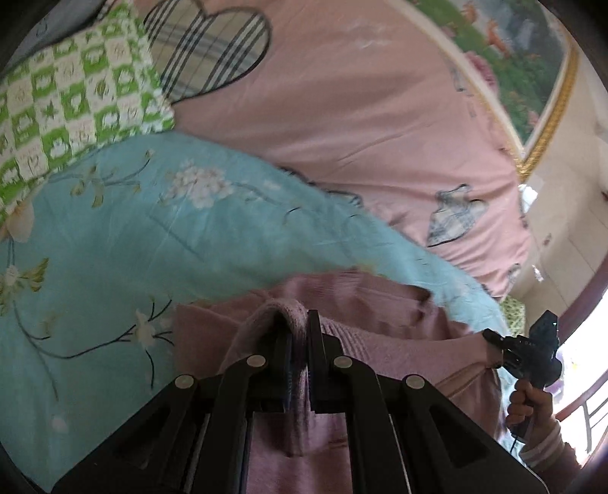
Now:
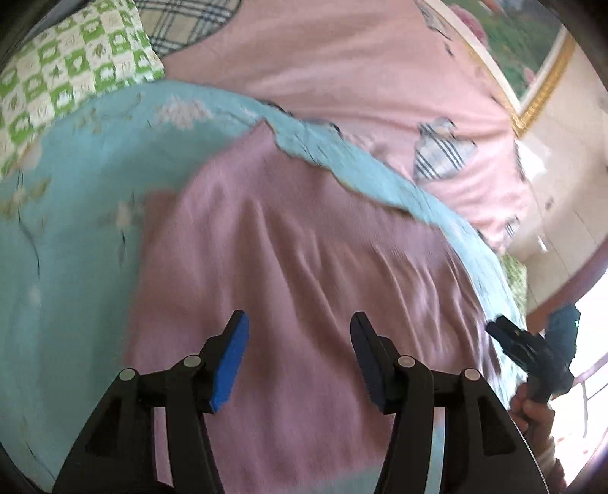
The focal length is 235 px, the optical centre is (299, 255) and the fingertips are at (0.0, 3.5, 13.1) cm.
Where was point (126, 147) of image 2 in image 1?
[136, 227]
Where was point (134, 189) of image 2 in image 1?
[153, 294]
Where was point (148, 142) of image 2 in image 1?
[162, 223]
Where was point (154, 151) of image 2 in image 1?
[170, 237]
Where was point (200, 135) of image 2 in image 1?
[222, 217]
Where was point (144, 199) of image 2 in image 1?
[168, 310]
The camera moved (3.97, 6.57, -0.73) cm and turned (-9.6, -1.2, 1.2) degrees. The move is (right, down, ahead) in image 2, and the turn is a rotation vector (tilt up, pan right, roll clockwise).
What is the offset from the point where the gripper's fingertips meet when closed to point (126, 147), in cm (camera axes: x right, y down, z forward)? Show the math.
Match in image 1: (136, 227)
Lens distortion: too large to triangulate
Estimated depth ≈ 18.2 cm
Right of the camera ≈ -18.7 cm
Down from the camera ≈ -11.7 cm
From the fingertips = (right, down, depth) - fingertips = (-18.7, -11.7, 18.2) - (0.0, 3.5, 13.1) = (-18.7, -15.2, 5.1) cm
Would the fingertips close on that exact spot? no
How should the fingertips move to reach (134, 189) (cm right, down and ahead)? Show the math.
Match in image 1: (153, 294)
Lens distortion: too large to triangulate
Estimated depth ≈ 17.3 cm
Right of the camera ≈ -15.4 cm
Down from the camera ≈ -6.2 cm
From the fingertips = (right, down, depth) - fingertips = (-15.4, -6.2, 17.3) - (0.0, 3.5, 13.1) = (-15.4, -9.7, 4.2) cm
Would the fingertips close on that exact spot? no
